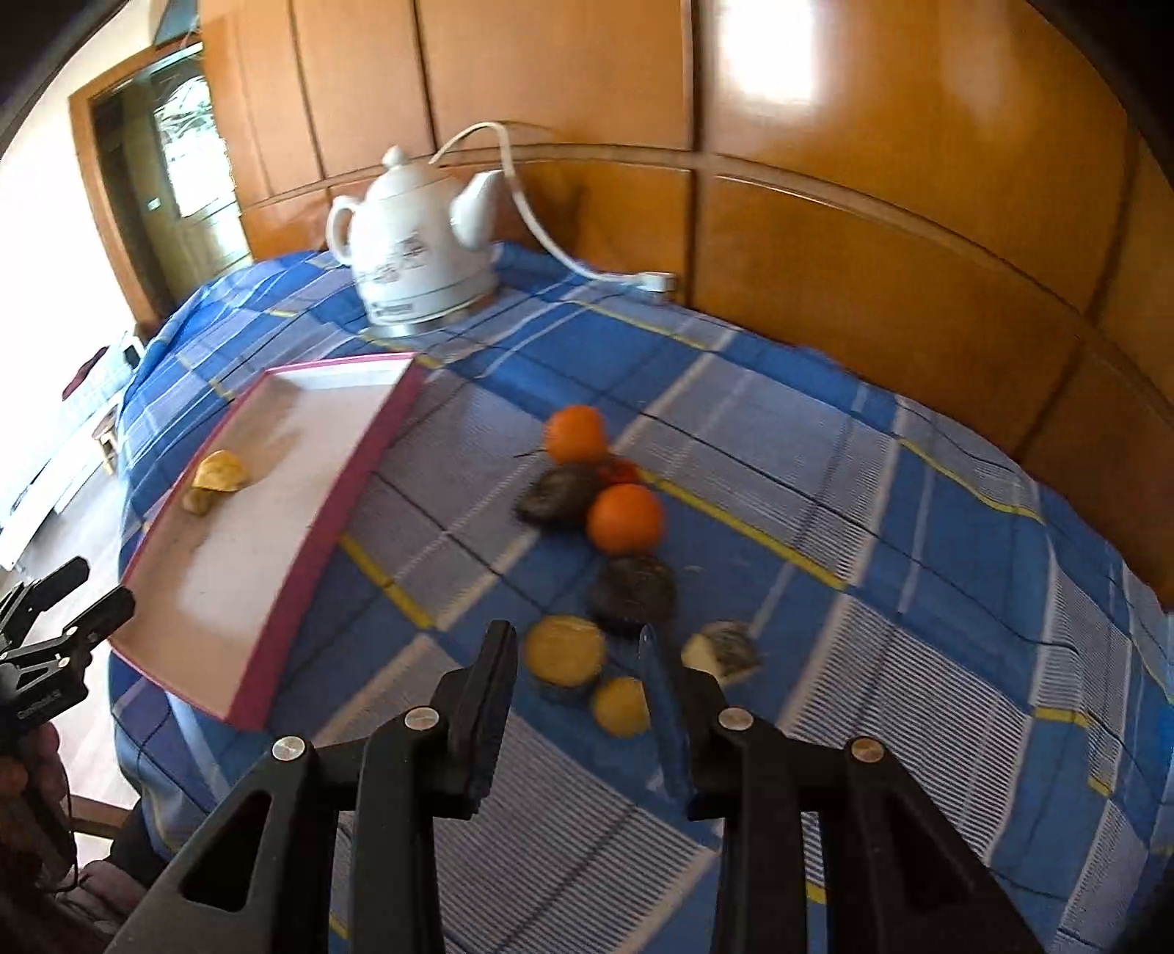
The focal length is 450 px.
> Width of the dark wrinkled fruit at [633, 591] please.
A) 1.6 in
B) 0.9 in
A) 1.6 in
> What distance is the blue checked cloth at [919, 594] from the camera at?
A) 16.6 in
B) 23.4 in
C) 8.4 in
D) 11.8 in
C) 8.4 in
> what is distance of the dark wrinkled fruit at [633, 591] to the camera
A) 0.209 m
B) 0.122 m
A) 0.209 m
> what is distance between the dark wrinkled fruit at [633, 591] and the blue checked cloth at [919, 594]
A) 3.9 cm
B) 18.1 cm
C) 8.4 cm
B) 18.1 cm
